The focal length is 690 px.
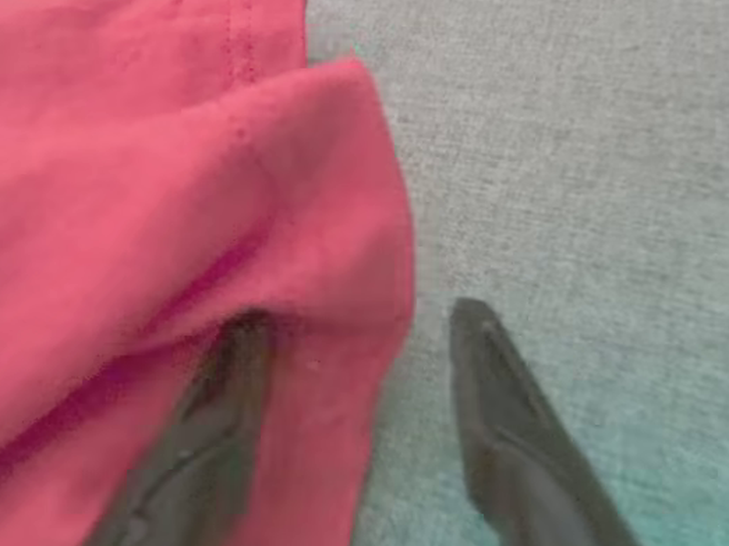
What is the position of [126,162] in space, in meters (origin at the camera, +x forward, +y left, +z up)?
(0.097, 0.034, 0.016)

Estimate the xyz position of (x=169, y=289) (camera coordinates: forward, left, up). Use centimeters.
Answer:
(9.3, 2.7, -0.2)

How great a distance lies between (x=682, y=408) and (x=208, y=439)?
71mm

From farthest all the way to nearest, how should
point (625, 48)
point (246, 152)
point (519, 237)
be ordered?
1. point (625, 48)
2. point (519, 237)
3. point (246, 152)

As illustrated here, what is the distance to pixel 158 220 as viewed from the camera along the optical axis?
0.09 meters

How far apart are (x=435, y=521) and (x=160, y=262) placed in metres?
0.06

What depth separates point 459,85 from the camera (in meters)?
0.15

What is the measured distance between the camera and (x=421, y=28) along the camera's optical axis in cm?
16.9

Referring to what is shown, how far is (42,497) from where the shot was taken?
0.10 metres

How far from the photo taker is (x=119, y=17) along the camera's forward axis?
6.00 inches

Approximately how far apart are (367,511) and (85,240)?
0.191ft

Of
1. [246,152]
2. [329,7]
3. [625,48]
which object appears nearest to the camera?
[246,152]

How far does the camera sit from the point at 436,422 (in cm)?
11.2

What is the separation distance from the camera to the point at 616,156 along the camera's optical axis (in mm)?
134

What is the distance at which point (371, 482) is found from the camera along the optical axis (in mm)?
109

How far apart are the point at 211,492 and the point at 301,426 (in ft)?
0.09

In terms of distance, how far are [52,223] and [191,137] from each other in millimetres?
24

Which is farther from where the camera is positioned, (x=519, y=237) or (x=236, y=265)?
(x=519, y=237)

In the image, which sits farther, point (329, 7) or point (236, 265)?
point (329, 7)

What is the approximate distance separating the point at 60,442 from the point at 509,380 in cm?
6.5

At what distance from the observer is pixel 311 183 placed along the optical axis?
0.312 ft

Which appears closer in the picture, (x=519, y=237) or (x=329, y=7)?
(x=519, y=237)

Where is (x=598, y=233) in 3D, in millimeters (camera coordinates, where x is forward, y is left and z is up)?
(125, -42, 7)
